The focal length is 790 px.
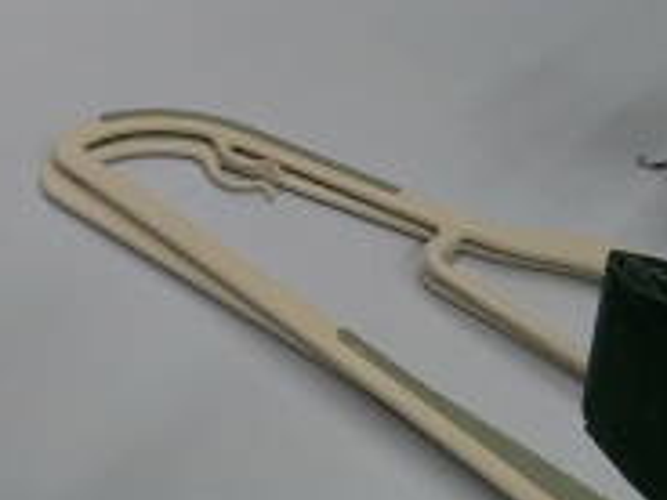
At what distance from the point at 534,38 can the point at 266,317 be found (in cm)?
25.9

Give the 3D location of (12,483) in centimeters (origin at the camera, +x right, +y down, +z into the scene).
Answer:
(-8.4, 6.2, 19.6)

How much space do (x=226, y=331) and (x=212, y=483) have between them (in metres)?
0.054

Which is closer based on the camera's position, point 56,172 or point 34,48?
point 56,172

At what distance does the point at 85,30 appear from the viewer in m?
0.362

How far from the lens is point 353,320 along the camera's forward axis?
10.51 inches

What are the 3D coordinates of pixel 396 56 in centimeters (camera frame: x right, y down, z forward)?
(2.9, -9.5, 39.9)

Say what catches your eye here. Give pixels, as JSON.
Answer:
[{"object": "hangers", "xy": [270, 298]}]

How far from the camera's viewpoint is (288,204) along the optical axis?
0.989 feet

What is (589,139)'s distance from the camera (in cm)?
37.6

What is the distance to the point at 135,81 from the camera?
339mm

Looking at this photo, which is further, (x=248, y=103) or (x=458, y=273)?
(x=248, y=103)

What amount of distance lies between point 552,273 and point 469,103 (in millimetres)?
108

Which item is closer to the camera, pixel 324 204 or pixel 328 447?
pixel 328 447

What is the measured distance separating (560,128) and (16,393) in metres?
0.268

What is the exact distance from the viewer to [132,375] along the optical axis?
230 millimetres

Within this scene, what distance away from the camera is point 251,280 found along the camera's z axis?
0.261m

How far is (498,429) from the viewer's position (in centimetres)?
24.8
